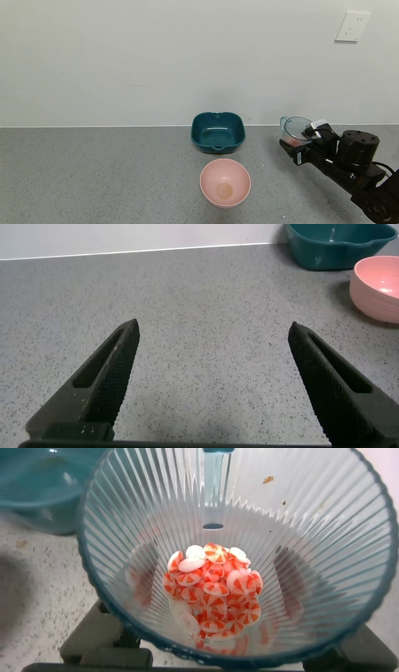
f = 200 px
Of point <34, 465> and point <43, 639>, the one with the larger depth is point <34, 465>.
Point <51, 494> appears at a camera distance of 28.8 cm.
The z-distance from the camera to point <39, 649> is 18.5 cm.
